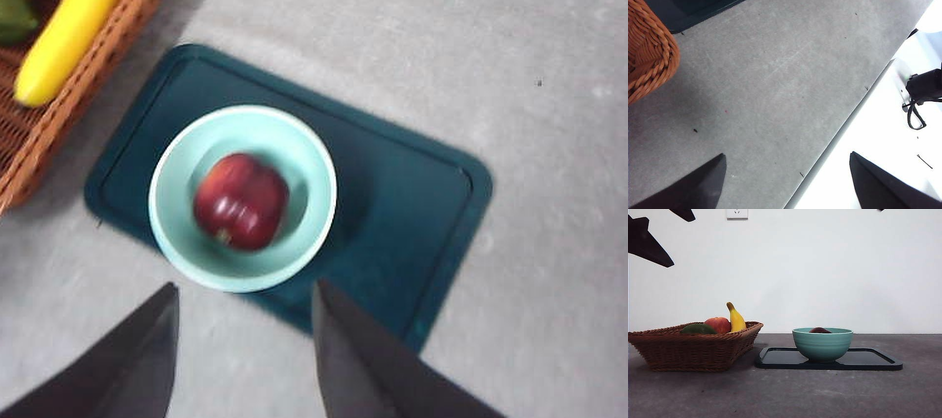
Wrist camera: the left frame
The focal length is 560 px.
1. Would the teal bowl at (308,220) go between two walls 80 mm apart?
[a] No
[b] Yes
a
